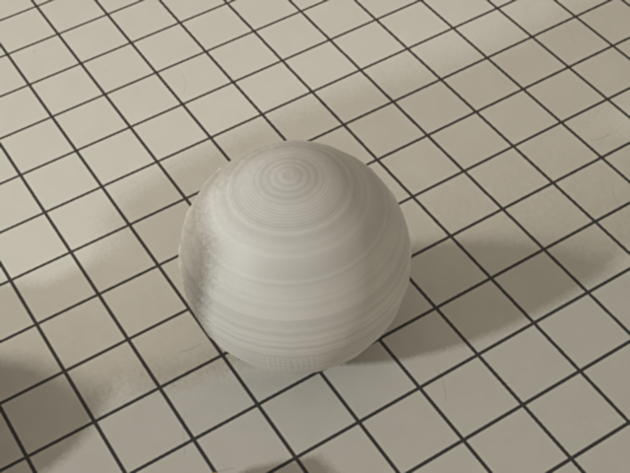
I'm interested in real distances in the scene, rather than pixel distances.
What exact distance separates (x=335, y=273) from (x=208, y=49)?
0.174 meters

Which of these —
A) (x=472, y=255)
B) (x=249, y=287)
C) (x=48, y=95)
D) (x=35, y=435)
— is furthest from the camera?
(x=48, y=95)

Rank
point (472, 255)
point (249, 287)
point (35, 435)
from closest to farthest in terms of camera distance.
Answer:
point (249, 287) < point (35, 435) < point (472, 255)

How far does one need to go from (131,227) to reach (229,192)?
0.088 meters

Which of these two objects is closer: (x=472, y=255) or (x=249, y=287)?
(x=249, y=287)

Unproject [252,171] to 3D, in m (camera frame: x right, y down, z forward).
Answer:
(-0.017, -0.017, 0.322)

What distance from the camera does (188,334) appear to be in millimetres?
368

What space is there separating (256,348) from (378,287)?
0.037m

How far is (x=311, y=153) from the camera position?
327mm

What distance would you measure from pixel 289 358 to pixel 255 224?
0.039 m

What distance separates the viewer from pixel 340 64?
449 millimetres

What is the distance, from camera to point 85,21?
0.473 metres

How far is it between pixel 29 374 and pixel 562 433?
0.159 meters

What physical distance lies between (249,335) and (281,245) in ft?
0.090

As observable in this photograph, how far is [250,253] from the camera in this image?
311mm

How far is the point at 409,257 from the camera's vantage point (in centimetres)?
33.5

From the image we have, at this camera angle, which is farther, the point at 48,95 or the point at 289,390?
the point at 48,95

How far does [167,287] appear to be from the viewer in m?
0.381

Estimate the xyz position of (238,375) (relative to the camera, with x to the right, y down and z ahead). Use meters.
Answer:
(-0.023, 0.042, 0.357)

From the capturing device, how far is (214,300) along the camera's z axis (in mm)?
320

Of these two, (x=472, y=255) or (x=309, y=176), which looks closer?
(x=309, y=176)

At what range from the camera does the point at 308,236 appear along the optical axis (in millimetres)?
310

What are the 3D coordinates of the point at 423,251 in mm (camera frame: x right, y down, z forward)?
(35, 5, 386)
